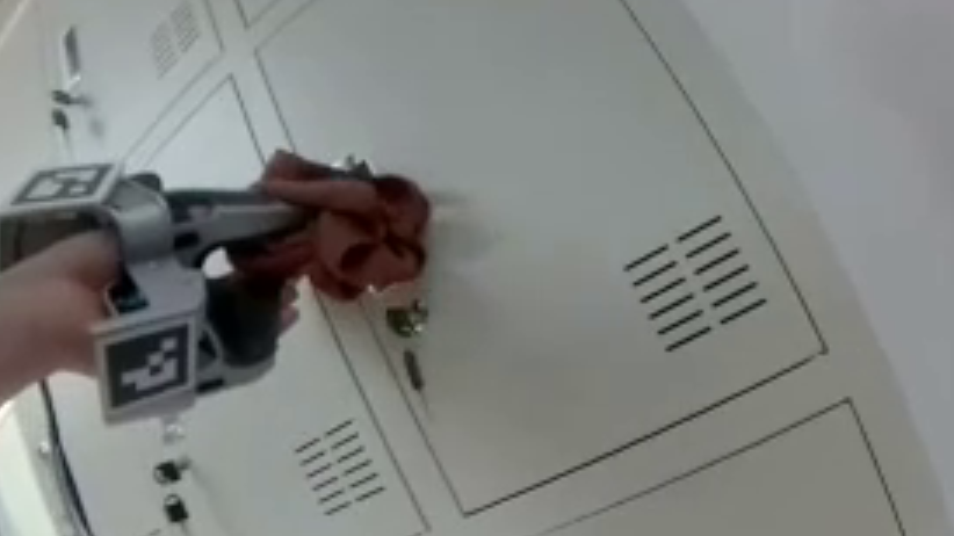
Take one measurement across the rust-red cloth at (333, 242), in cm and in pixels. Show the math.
True size ≈ 8.2 cm
Edges: (321, 294), (350, 176)
Size in the image = √((350 - 321)² + (294 - 176)²) = 122 px
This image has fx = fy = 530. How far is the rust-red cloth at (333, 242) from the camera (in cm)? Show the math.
Depth = focal length × true size / size in the image = 530 × 8.2 / 122 = 35.6 cm
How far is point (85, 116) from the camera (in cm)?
47.0
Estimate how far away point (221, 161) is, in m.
0.41
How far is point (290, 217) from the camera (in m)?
0.33
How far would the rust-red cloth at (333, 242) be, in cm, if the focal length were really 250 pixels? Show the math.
Depth = focal length × true size / size in the image = 250 × 8.2 / 122 = 16.8 cm
